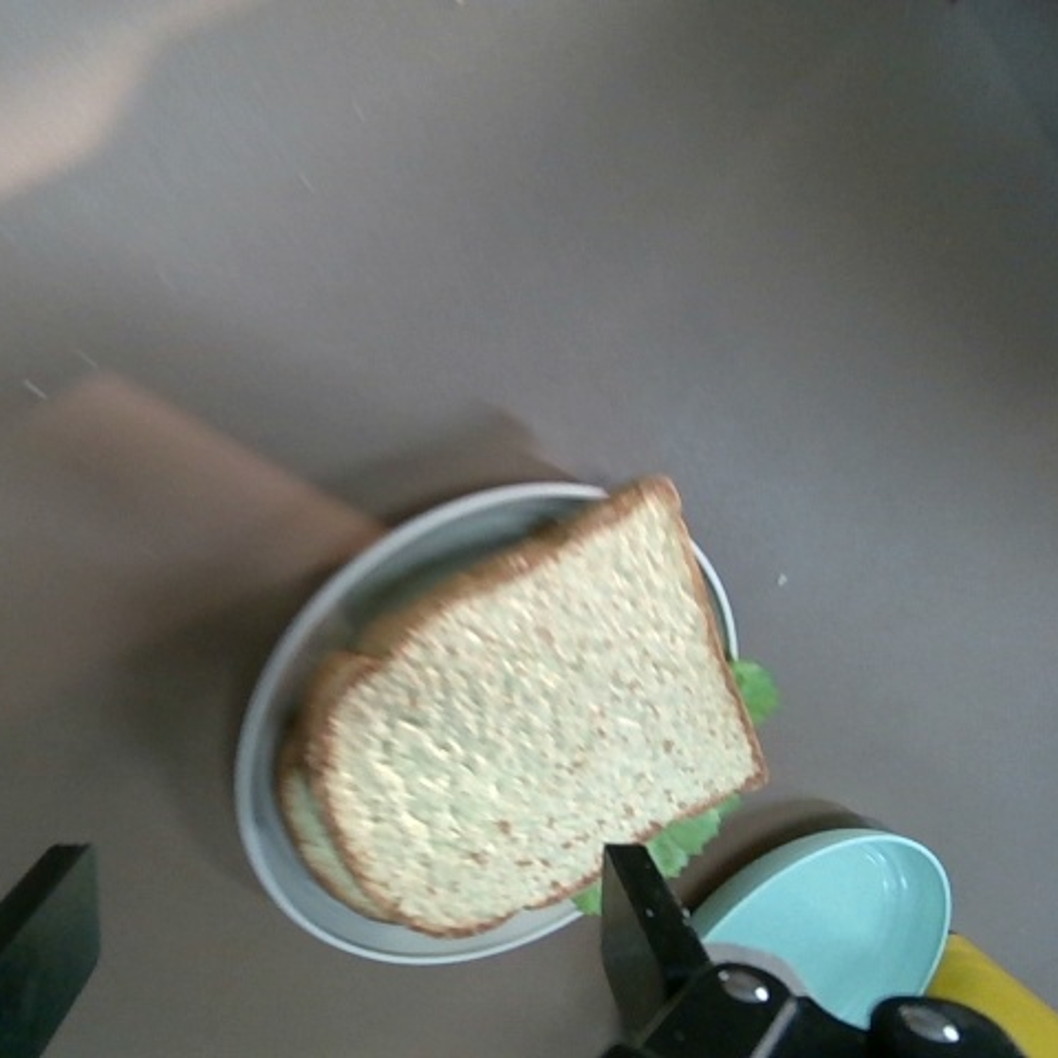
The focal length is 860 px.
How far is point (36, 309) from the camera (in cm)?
23.5
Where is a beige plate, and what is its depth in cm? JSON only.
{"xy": [272, 717], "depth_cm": 28.6}
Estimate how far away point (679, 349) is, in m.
0.315
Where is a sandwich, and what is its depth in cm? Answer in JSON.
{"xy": [527, 739], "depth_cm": 28.0}
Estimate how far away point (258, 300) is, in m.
0.256
